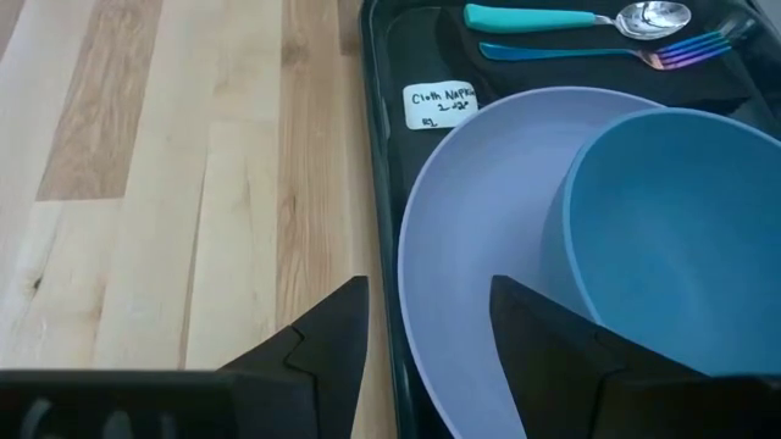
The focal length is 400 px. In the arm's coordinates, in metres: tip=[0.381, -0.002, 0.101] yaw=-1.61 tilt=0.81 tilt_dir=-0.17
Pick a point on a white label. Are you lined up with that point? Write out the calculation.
White label: pixel (438, 103)
Going straight down, the gripper lands at: (389, 341)
Gap right in the picture ≈ 0.034 m
Gap up in the picture ≈ 0.158 m
Picture right, in the arm's axes = (cos(yaw), sin(yaw)) = (cos(-1.61), sin(-1.61)) = (-0.039, -0.999)
Picture up, in the arm's axes = (-sin(yaw), cos(yaw)) = (0.999, -0.039)
Move = gap right × picture right + gap up × picture up = 0.034 × (-0.039, -0.999) + 0.158 × (0.999, -0.039) = (0.157, -0.040) m
Goal = tip + move = (0.381, -0.002) + (0.157, -0.040) = (0.538, -0.042) m
Length of the move = √(0.157² + (-0.040)²) = 0.162 m
Lined up (within 0.02 m)? 0.162 ≥ 0.02, so no
